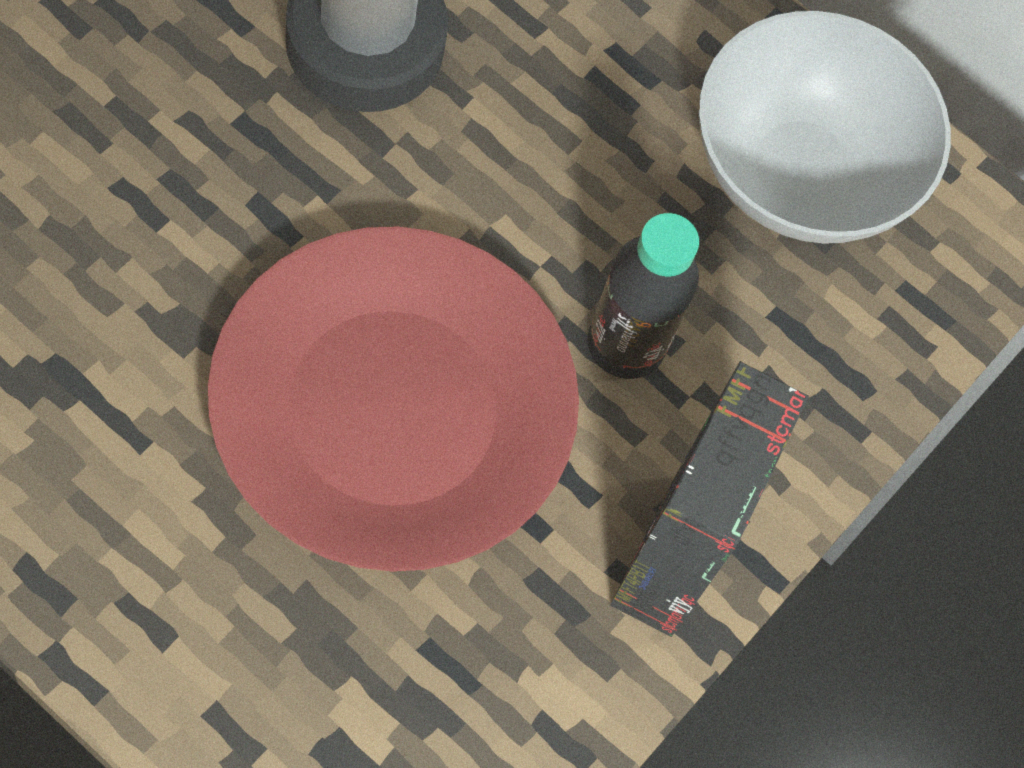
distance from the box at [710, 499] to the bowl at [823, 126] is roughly 36.1 cm
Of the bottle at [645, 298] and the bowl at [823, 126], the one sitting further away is the bowl.
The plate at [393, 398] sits 113.9 cm from the camera.
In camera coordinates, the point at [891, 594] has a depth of 210.1 cm.
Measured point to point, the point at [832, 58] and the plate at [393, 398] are 34.2 cm apart.
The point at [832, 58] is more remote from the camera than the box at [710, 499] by 26.6 cm.
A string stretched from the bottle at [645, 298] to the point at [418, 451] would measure 15.8 cm.
